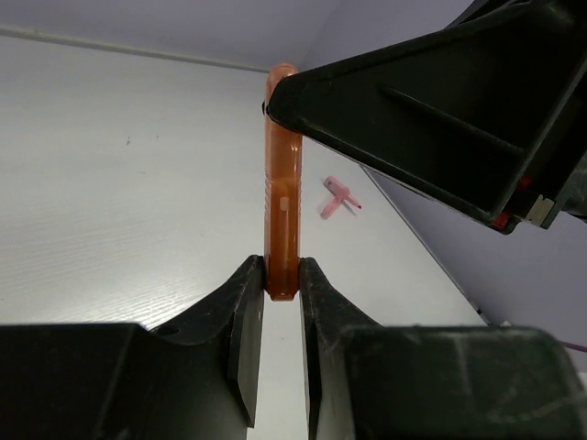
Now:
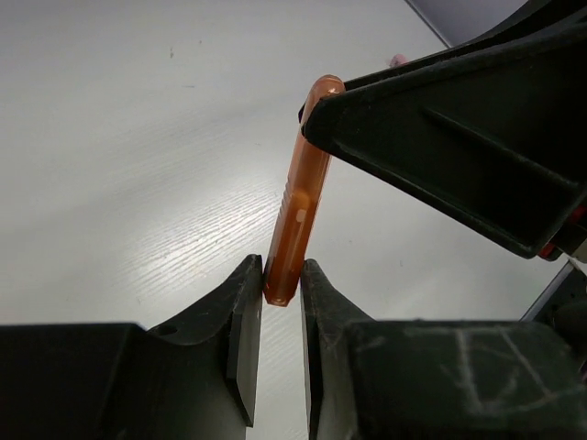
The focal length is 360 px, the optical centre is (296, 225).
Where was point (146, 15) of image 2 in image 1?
[110, 105]
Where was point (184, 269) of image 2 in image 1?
hidden
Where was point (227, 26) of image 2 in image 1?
[185, 128]
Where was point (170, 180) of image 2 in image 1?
[104, 256]
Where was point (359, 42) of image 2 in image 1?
hidden
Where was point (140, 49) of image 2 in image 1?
[98, 132]
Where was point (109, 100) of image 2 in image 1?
[55, 170]
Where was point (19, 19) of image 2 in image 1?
out of view
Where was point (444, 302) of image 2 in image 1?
hidden
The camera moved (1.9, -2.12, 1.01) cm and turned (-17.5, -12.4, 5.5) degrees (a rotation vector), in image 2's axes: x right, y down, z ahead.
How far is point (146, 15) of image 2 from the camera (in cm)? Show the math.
Match in image 1: (110, 105)
Lens distortion: small
Without the rotation = (110, 105) rotated by (17.5, 12.4, -5.5) degrees = (164, 1)
Shift in x = 164 - 146 = 18 px
Pixels from centre = 164 - 296 = -132 px
Depth = (focal length * move right - pixels from centre * move ahead) / shift = (360 * 1.9 - (-132) * 1.01) / 18 = (684 - (-133.32)) / 18 = 817.32 / 18 = 45.4 cm
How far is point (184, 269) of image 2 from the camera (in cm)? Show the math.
Match in image 1: hidden, so can't triangulate
Estimated depth ≈ 33.4 cm
